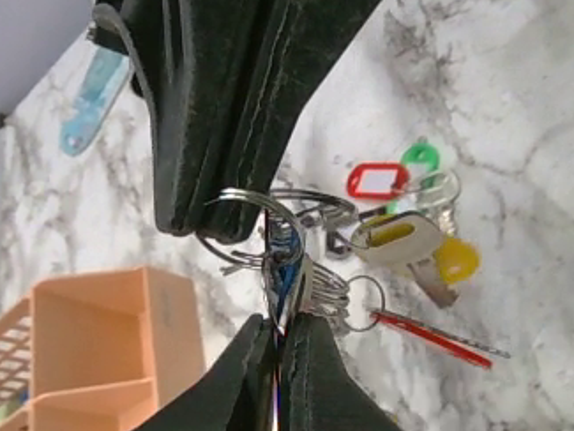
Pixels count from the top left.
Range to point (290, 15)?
135 millimeters
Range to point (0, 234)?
765 millimeters
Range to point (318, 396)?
96 millimeters
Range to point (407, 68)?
418 millimeters
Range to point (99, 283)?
480 millimeters
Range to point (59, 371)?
447 millimeters
